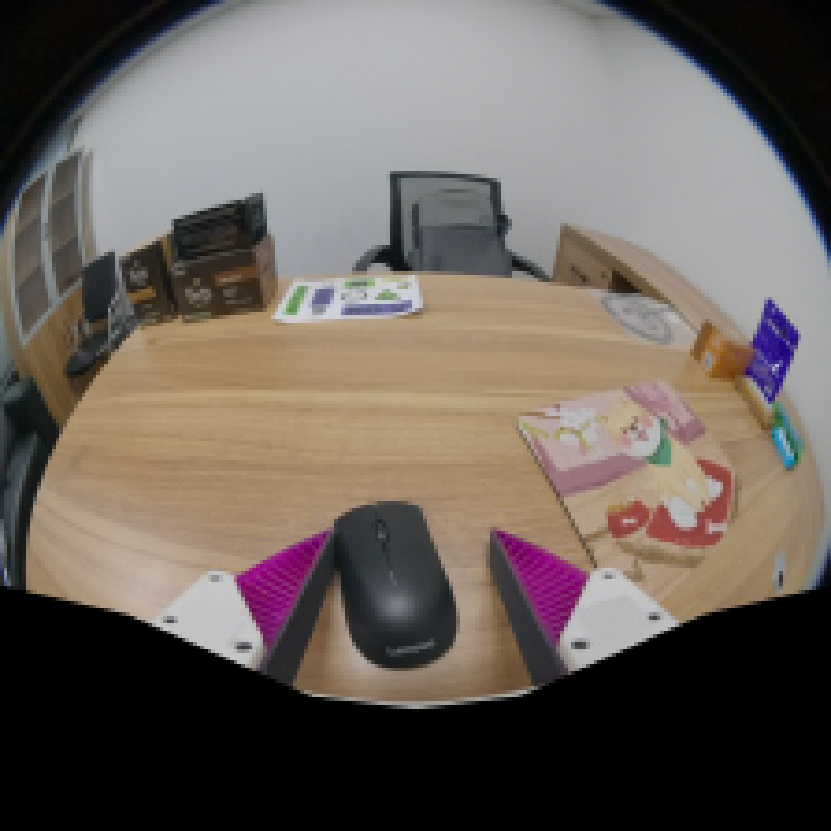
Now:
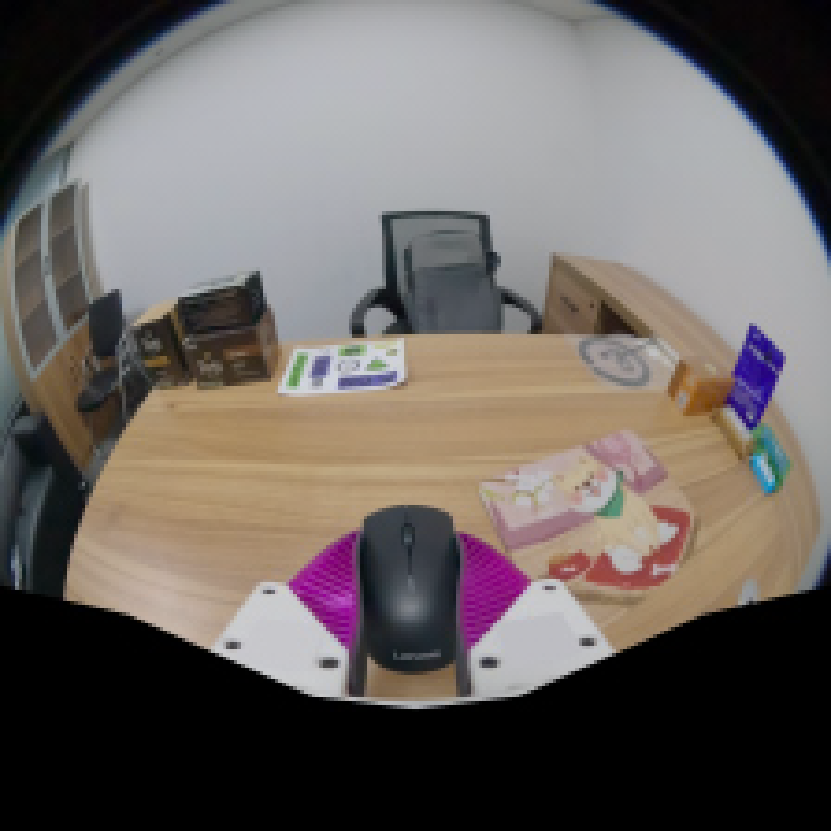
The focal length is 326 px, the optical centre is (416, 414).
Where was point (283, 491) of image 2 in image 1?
[270, 421]
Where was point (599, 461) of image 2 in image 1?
[640, 406]
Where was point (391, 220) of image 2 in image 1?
[398, 179]
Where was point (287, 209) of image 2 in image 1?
[291, 169]
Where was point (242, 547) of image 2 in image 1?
[212, 489]
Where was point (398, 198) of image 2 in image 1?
[406, 161]
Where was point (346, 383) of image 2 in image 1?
[352, 312]
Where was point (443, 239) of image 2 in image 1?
[453, 198]
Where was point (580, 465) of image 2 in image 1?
[623, 408]
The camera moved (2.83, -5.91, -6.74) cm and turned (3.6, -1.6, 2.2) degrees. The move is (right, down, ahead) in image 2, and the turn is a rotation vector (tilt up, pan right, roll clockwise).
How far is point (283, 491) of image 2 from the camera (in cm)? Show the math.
In image 1: (270, 421)
Lens distortion: too large to triangulate
Depth by eye ≈ 33.8 cm
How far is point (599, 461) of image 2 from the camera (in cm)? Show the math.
In image 1: (640, 406)
Lens distortion: too large to triangulate
Depth by eye ≈ 35.6 cm
